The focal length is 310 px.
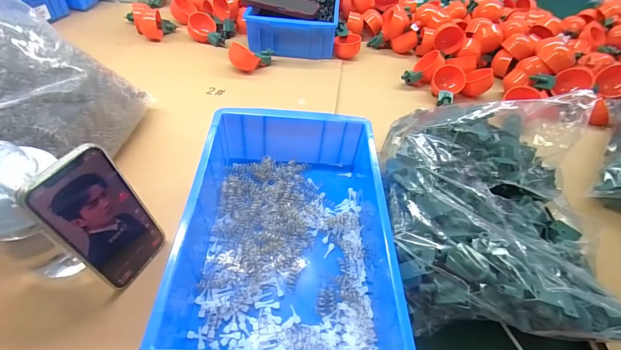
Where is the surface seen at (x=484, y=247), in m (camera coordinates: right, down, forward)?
(0.163, 0.068, 0.296)

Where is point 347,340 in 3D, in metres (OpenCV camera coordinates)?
(0.036, 0.161, 0.306)

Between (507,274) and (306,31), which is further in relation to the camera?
(306,31)

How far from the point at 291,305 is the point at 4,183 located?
268 mm

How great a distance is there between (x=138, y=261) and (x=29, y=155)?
0.142 meters

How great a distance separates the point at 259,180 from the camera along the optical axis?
0.425 m

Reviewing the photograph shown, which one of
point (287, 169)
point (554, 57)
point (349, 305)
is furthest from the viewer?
point (554, 57)

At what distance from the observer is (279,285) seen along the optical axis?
342 millimetres

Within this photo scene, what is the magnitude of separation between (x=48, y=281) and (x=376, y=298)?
34.9 cm

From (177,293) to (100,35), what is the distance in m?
0.743

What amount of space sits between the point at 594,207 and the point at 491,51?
434 millimetres

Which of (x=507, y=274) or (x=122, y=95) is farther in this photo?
(x=122, y=95)

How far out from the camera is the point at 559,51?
2.015 feet

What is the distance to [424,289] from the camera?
0.978ft

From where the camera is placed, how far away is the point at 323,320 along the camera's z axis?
0.322 meters

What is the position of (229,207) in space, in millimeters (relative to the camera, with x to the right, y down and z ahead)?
(-101, 41, 394)

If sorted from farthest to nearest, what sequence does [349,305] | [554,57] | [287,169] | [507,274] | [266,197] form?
[554,57], [287,169], [266,197], [349,305], [507,274]

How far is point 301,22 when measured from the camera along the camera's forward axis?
696mm

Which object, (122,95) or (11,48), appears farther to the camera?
(122,95)

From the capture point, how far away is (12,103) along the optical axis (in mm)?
330

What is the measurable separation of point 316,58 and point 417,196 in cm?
50.5

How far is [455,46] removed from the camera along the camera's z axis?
72.3 cm

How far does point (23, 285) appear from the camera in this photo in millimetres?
324
